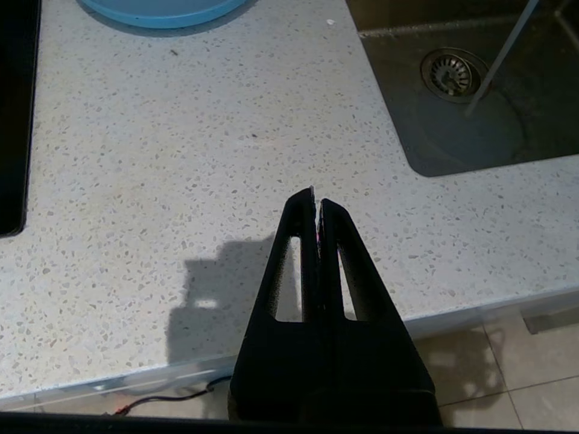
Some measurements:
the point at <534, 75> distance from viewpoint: 0.678 m
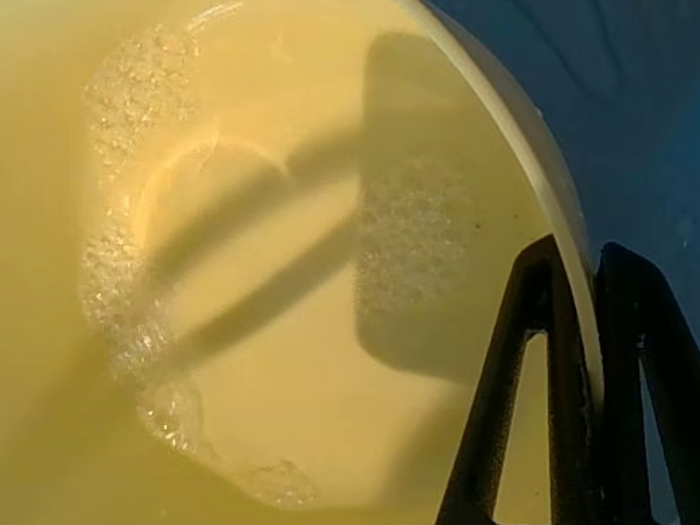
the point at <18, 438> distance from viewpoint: 0.177 m
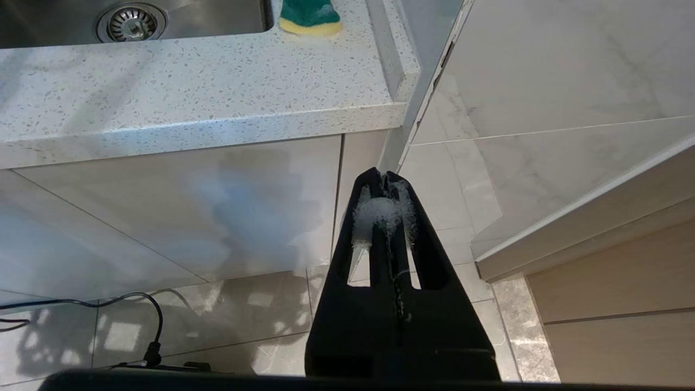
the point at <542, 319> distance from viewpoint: 0.977 m
